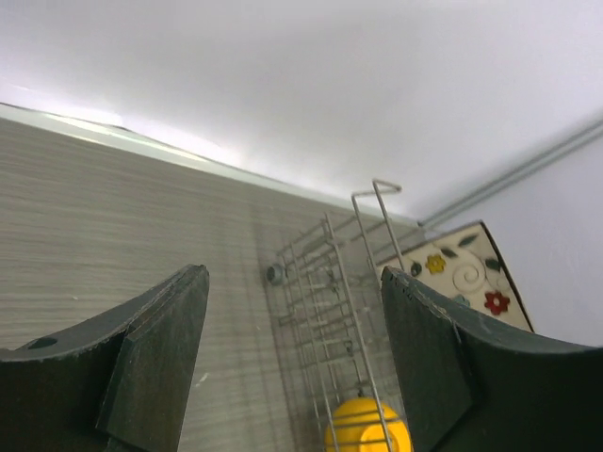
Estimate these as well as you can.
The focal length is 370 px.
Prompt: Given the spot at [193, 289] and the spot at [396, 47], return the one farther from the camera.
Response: spot at [396, 47]

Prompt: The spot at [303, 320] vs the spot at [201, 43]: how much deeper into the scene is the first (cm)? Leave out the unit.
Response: 13.0

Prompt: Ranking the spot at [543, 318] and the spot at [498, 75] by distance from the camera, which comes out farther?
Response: spot at [543, 318]

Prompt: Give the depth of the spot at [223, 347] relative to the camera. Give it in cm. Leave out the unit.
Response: 49.6

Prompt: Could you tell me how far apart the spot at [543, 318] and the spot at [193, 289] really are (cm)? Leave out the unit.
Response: 91.1

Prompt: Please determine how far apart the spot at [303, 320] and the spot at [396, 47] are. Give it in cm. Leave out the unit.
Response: 43.9

